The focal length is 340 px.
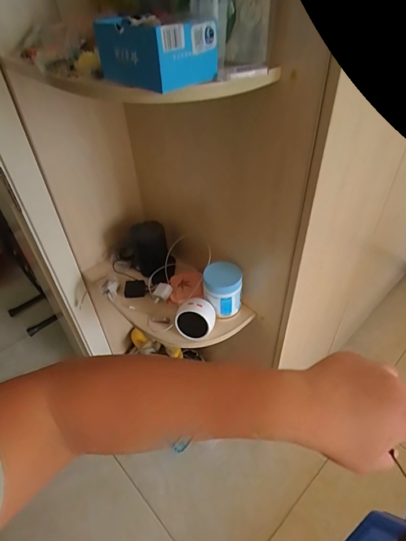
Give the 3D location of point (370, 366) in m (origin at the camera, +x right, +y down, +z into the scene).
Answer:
(0.135, 0.077, 0.274)

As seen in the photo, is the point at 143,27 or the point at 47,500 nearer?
the point at 143,27

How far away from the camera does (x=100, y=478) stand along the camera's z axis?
3.861 feet

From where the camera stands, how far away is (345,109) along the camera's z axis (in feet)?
1.730

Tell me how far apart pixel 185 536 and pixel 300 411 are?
1.154 m

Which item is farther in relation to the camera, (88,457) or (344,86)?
(88,457)

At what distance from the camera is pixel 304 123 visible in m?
0.542

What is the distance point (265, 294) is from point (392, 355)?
0.991m

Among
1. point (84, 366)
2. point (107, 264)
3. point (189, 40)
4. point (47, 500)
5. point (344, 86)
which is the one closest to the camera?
point (84, 366)

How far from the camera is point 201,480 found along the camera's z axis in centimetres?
119.9

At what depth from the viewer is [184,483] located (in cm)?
118.3

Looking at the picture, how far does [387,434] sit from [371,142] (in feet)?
1.965

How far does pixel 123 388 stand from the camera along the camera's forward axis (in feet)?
0.847

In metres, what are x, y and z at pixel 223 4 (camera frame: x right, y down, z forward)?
(0.028, -0.367, 0.467)

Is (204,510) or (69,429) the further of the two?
(204,510)

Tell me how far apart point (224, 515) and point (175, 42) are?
1.329m

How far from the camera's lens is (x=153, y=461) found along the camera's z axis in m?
1.200

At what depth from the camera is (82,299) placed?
108.2 cm

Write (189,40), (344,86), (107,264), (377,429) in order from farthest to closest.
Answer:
(107,264), (344,86), (189,40), (377,429)

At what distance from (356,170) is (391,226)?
0.511m

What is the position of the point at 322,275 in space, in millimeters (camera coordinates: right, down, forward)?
(296, 13, 839)

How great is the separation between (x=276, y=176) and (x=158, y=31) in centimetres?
33.8

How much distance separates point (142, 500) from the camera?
1.159 meters
